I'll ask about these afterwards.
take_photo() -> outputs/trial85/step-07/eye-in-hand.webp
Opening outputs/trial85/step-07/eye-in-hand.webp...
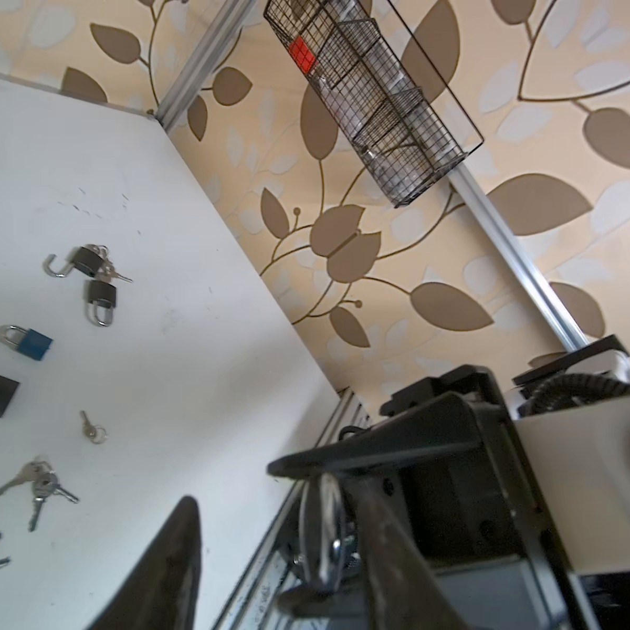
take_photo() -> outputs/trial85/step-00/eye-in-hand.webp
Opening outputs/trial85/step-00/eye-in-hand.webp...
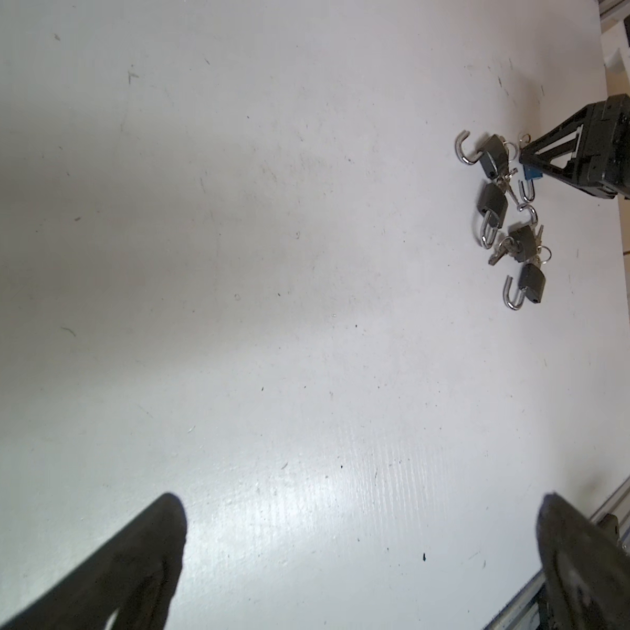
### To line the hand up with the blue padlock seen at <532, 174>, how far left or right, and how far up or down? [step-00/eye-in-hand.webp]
Right by 19.6 cm; up by 4.2 cm

